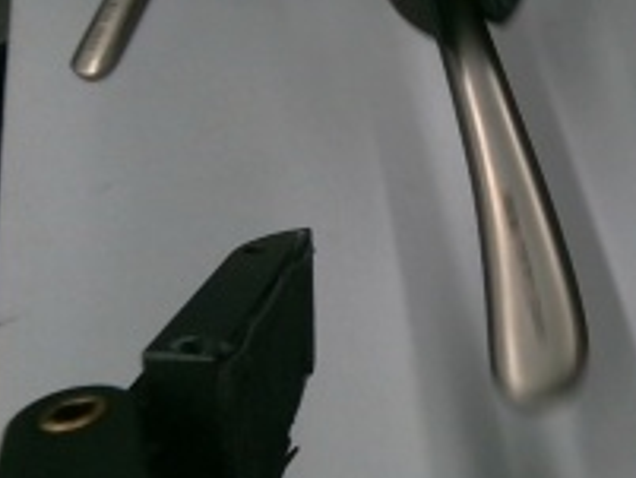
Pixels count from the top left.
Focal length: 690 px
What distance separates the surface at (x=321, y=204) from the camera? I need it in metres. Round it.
The depth is 0.19m.
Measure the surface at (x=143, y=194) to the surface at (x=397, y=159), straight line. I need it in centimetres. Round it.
Straight line: 7cm.
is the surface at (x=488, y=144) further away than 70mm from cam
yes
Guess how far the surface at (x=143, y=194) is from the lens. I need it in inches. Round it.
The surface at (x=143, y=194) sits about 8in away.
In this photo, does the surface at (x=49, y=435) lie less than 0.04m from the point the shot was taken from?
no
